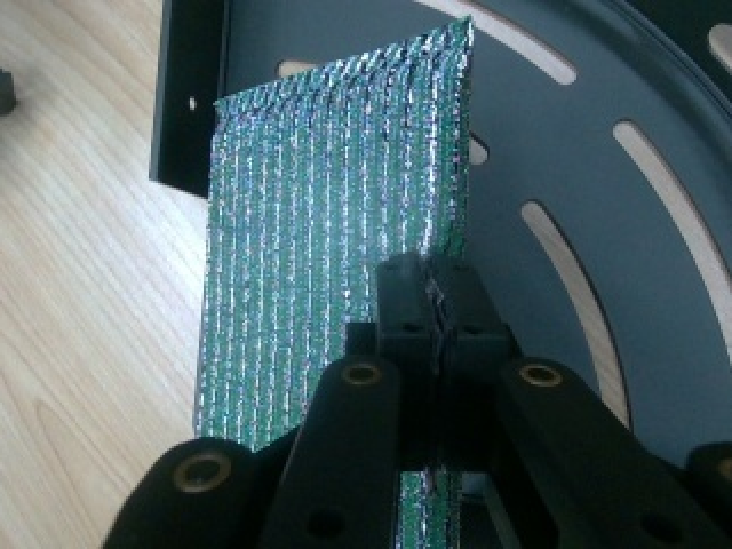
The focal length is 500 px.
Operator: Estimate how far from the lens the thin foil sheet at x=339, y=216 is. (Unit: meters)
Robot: 0.128 meters
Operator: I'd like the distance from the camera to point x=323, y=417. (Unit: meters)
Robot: 0.064 meters
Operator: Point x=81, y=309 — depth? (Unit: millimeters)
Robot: 207 millimeters
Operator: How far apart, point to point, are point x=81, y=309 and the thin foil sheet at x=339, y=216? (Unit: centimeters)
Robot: 14.0 centimeters
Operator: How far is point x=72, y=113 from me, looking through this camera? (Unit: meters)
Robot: 0.213 meters
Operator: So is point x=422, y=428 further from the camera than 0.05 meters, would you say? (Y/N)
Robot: Y
